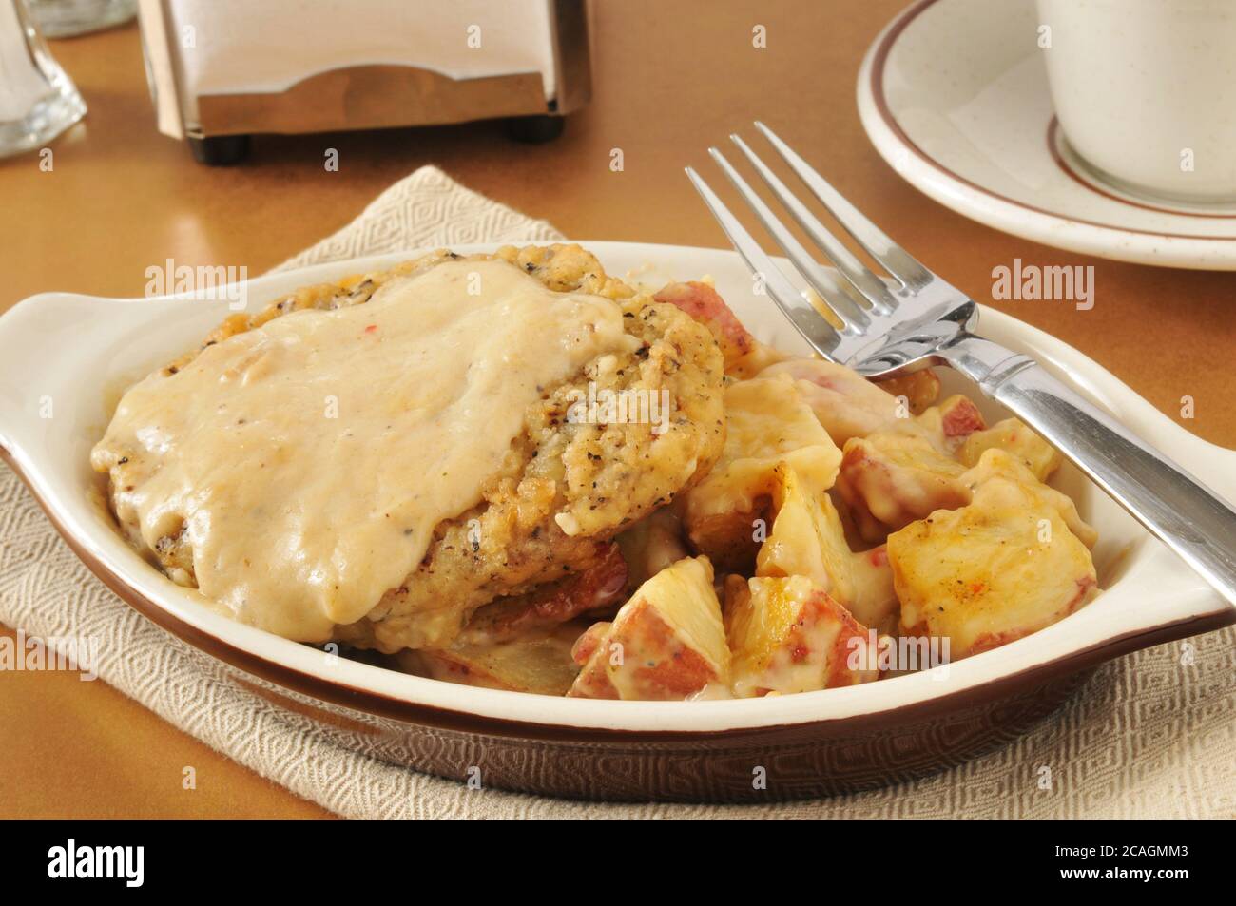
<question>Which has more distance from the camera: the cubed potato at (990, 568) or the fork tines at (827, 243)?</question>
<answer>The fork tines.</answer>
<question>What depth would a depth sensor at the camera report for the fried chicken steak at (522, 492)?</question>
<answer>34.3 centimetres.</answer>
<question>Who's closer to the camera, the point at (223, 66) or the point at (181, 738)?</question>
<answer>The point at (181, 738).</answer>
<question>camera to the point at (894, 463) distance pls</question>
<answer>36.5 centimetres.</answer>
<question>Taking 10 centimetres as the threshold, is the point at (444, 530) beyond it from the camera?</question>
<answer>Yes.</answer>
<question>If you stretched a string from the fork tines at (827, 243) straight to the cubed potato at (990, 568), how long would it be?</question>
<answer>10.1 centimetres.</answer>
